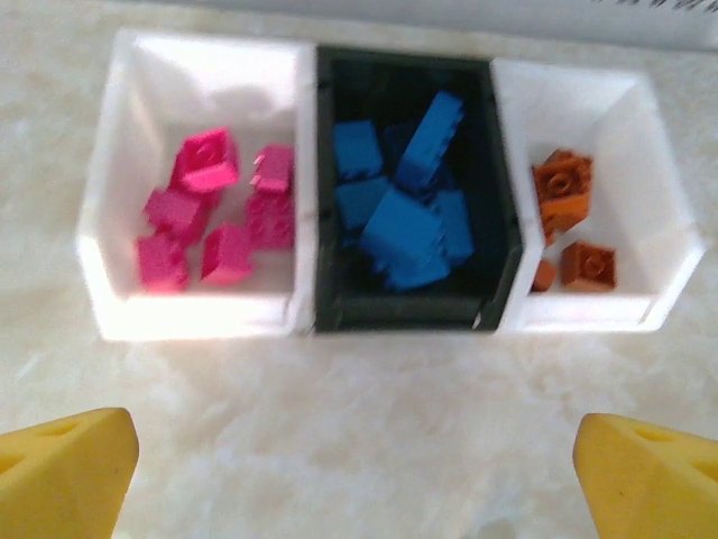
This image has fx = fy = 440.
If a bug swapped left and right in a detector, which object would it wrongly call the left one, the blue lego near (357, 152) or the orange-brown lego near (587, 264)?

The orange-brown lego.

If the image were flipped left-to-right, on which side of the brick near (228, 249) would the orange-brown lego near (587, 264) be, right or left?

Left.

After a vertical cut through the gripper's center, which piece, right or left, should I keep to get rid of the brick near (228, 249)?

Right.

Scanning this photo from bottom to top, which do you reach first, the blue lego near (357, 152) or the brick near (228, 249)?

The brick.

